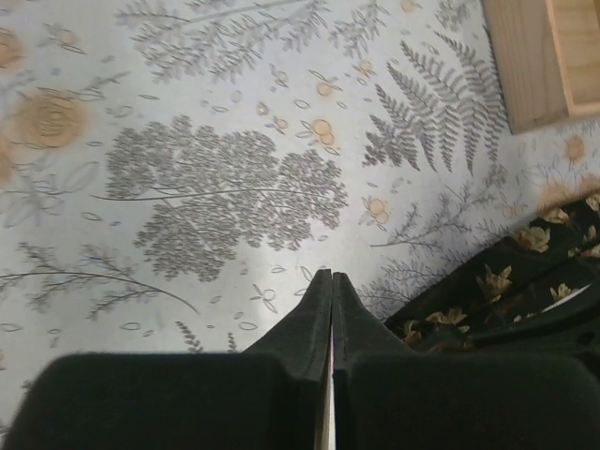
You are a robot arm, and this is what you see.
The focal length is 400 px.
<question>For this image, determine the depth of pixel x=120, y=400.
A) 33 millimeters B) 59 millimeters</question>
<answer>A</answer>
<question>What depth would a depth sensor at the camera report for pixel x=584, y=59?
A) 2290 millimeters B) 1165 millimeters C) 592 millimeters D) 301 millimeters</question>
<answer>D</answer>
<question>Pixel x=275, y=71 or pixel x=532, y=217, which one's closer?
A) pixel x=532, y=217 B) pixel x=275, y=71</question>
<answer>B</answer>
<question>depth from camera for pixel x=457, y=109
A) 177 millimeters B) 419 millimeters C) 115 millimeters D) 272 millimeters</question>
<answer>D</answer>
<question>Find the depth of pixel x=532, y=270.
A) 471 millimeters B) 271 millimeters</question>
<answer>B</answer>
<question>please estimate depth for pixel x=322, y=50
A) 249 millimeters B) 886 millimeters C) 132 millimeters D) 470 millimeters</question>
<answer>A</answer>
